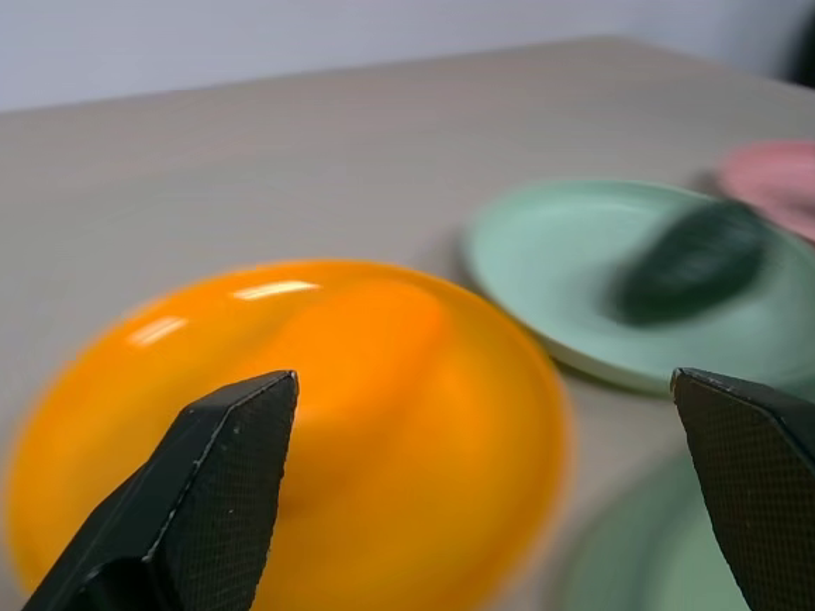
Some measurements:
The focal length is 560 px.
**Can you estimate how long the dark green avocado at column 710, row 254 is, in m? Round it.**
about 0.08 m

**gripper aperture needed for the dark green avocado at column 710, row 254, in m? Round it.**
about 0.04 m

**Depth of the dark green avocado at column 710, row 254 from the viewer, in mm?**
about 255 mm

